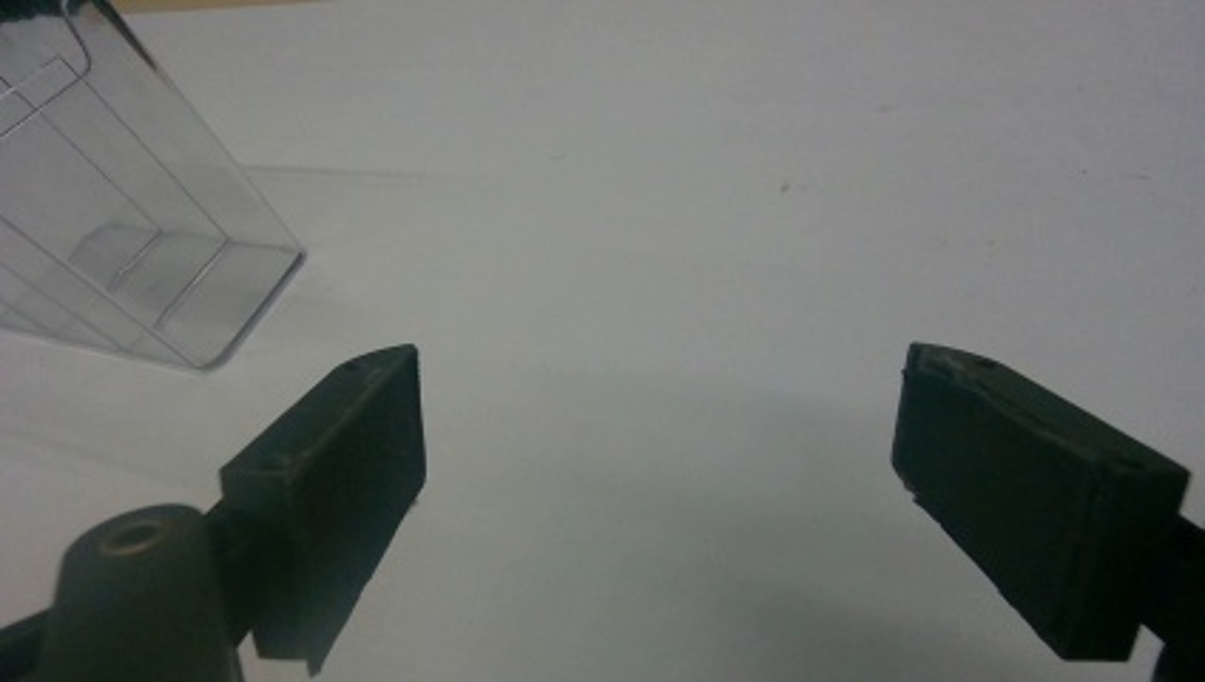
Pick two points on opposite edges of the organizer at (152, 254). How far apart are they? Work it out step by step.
Real size ≈ 9.6 cm
Edge pixels: (152, 58), (152, 359)
Size in the image = 359 - 58 = 301 px
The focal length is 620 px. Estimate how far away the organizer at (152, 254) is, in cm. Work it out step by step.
Depth = focal length * real size / size in the image = 620 * 9.6 / 301 = 19.8 cm
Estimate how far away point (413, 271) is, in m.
0.22
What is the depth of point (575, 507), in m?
0.15
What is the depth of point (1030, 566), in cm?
7.2
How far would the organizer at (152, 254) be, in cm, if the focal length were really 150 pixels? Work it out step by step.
Depth = focal length * real size / size in the image = 150 * 9.6 / 301 = 4.8 cm
